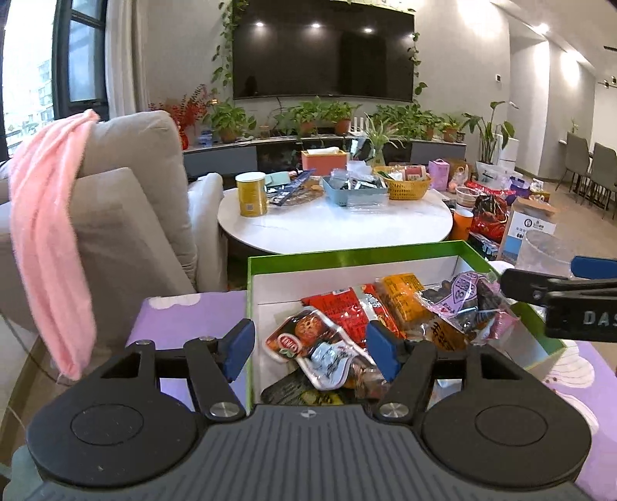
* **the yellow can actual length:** 0.128 m.
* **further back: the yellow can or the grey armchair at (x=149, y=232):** The yellow can.
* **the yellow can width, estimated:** 0.079 m.
